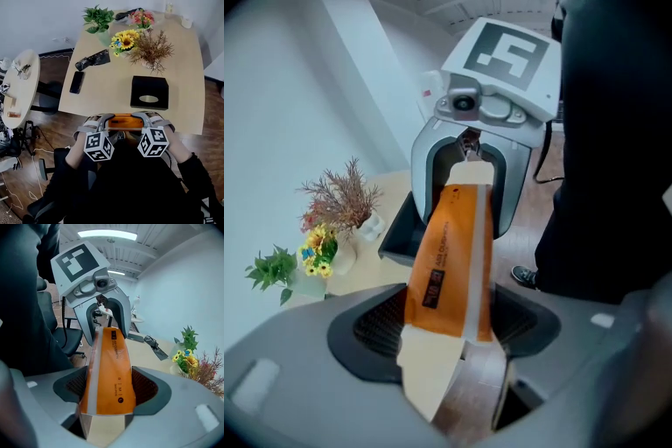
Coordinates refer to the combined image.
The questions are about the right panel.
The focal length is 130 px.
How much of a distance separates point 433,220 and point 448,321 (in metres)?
0.082

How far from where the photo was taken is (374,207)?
0.575 meters

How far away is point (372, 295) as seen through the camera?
0.062 m

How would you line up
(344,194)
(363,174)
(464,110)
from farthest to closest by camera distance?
1. (363,174)
2. (344,194)
3. (464,110)

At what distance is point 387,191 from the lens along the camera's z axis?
0.629m

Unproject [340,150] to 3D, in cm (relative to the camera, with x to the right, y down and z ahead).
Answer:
(-78.9, -53.3, 72.6)

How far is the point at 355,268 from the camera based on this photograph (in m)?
0.393

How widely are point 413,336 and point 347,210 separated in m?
0.368

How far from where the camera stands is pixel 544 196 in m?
1.188

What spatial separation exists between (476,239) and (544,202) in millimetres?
1435

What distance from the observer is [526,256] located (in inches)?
37.95

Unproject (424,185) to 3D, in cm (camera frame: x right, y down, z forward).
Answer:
(-2.3, -3.9, 12.8)

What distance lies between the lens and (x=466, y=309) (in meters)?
0.072

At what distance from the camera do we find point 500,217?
0.119 metres

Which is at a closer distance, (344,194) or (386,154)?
(344,194)

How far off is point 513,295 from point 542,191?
157.6cm

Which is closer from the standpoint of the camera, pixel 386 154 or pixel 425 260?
pixel 425 260
